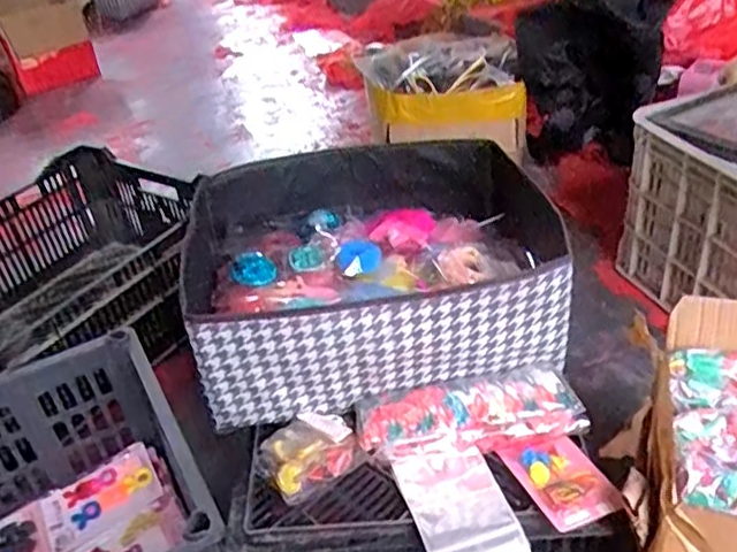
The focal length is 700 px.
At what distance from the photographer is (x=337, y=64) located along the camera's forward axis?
2.220m

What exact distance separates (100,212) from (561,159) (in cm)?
100.6

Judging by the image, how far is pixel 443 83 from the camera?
4.677 feet

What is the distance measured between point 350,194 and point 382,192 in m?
0.047

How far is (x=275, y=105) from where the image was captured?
214.9 centimetres

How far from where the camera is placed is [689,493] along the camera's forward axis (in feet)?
2.160

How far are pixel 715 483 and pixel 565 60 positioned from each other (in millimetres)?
941

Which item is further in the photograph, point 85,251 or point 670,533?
point 85,251

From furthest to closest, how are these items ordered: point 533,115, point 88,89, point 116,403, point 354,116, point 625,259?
1. point 88,89
2. point 354,116
3. point 533,115
4. point 625,259
5. point 116,403

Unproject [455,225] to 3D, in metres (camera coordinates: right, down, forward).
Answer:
(0.115, -0.066, 0.926)

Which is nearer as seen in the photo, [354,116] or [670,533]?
[670,533]

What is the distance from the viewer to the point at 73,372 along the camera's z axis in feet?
2.769

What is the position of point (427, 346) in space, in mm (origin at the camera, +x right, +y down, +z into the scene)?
(62, 74, 732)

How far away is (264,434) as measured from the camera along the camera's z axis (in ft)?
2.631

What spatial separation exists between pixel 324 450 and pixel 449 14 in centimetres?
165.3

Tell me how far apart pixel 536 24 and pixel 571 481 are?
910 millimetres

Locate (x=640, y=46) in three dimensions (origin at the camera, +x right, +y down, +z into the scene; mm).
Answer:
(542, -458, 1392)

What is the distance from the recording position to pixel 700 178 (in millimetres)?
1022

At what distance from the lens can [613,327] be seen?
1148 millimetres

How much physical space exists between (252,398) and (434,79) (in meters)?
0.896

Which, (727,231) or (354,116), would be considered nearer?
(727,231)

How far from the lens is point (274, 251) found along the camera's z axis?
0.902m

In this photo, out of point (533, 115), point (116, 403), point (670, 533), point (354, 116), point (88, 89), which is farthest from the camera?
point (88, 89)
